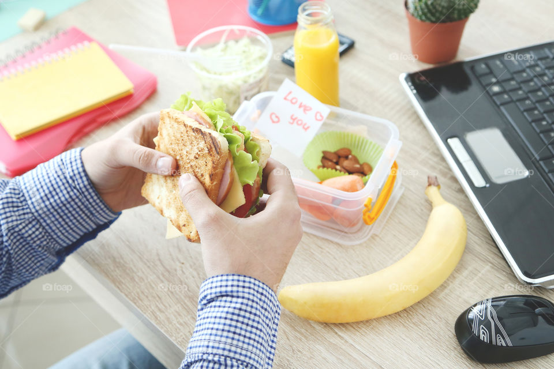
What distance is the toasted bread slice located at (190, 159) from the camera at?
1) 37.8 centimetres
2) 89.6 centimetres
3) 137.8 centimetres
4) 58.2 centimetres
4

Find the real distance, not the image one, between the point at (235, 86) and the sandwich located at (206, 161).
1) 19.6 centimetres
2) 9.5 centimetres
1

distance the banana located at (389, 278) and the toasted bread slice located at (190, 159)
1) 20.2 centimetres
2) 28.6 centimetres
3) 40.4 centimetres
1

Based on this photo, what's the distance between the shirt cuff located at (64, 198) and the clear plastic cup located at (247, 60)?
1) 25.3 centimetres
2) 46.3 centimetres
1

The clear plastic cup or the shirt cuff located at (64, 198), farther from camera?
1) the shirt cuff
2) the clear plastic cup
2

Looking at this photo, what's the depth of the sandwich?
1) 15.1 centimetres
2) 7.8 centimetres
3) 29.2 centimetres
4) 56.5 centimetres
4

